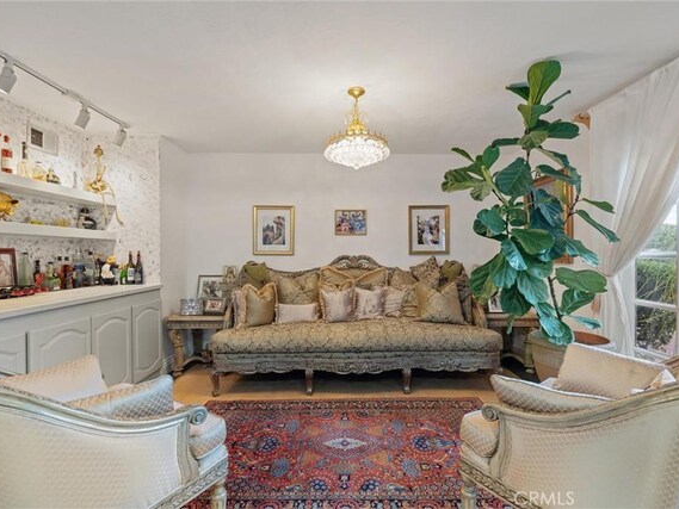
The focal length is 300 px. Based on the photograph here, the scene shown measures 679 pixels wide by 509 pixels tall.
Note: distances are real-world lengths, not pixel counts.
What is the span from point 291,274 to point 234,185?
133 cm

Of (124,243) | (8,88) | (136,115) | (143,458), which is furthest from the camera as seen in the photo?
(124,243)

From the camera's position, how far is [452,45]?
1678mm

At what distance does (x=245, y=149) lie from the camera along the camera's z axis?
11.7ft

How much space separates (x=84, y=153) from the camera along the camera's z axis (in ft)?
10.2

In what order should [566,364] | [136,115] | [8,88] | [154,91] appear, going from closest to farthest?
[566,364], [8,88], [154,91], [136,115]

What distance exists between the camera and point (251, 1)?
142 centimetres

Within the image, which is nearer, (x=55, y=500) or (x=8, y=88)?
(x=55, y=500)

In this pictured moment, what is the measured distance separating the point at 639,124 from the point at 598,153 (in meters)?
0.32

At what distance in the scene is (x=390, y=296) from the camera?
3.26 metres

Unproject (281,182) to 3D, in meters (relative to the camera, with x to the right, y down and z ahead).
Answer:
(-0.72, -0.89, 3.77)

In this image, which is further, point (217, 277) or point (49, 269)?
point (217, 277)

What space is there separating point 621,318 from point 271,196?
3.54m

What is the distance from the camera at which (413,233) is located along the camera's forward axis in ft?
12.4

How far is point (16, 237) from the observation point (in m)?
2.48

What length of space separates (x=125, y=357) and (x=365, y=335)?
2058mm

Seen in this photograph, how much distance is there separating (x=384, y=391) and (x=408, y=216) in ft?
6.78

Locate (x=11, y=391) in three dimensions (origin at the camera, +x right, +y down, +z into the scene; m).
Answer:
(-0.86, 0.36, 0.82)

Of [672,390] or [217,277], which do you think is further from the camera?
[217,277]

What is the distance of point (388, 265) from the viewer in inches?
149

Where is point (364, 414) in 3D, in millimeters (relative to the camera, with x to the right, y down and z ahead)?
(202, 1256, 2353)

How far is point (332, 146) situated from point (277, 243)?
179cm

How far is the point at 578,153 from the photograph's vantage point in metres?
2.64
